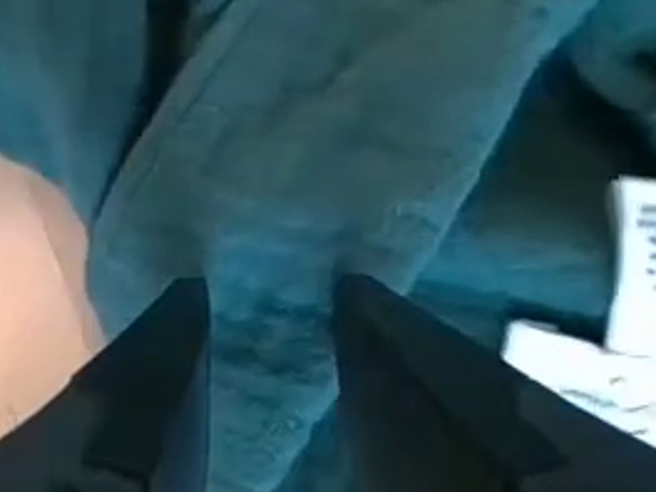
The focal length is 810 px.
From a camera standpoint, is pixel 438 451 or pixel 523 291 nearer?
pixel 438 451

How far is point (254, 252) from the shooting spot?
12.0 cm

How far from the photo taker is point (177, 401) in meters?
0.068

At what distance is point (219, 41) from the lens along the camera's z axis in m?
0.119

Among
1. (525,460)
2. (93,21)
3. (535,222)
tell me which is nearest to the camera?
(525,460)

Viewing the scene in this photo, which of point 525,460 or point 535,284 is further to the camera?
point 535,284

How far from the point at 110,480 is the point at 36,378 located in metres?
0.100

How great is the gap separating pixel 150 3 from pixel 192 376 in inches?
2.68

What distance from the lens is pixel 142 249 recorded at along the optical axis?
0.398ft

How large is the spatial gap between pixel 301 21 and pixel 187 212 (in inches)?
1.34

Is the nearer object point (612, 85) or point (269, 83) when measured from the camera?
point (269, 83)

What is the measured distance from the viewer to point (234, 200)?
11.9cm

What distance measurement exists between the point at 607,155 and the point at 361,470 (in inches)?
3.39

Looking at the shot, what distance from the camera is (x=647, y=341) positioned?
145 mm

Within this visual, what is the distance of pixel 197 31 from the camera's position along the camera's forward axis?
12.1cm

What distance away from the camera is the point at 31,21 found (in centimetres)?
11.0

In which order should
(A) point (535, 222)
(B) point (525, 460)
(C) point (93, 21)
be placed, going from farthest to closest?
1. (A) point (535, 222)
2. (C) point (93, 21)
3. (B) point (525, 460)

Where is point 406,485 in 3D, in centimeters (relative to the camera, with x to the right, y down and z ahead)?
(0.7, 2.4, 8.6)

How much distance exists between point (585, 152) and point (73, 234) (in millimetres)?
97

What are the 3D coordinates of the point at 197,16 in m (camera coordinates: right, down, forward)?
(-0.020, -0.036, 0.121)

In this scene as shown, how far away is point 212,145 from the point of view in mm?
120

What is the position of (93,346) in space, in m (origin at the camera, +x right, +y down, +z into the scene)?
(-0.044, 0.019, 0.148)

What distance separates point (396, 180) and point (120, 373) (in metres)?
0.060
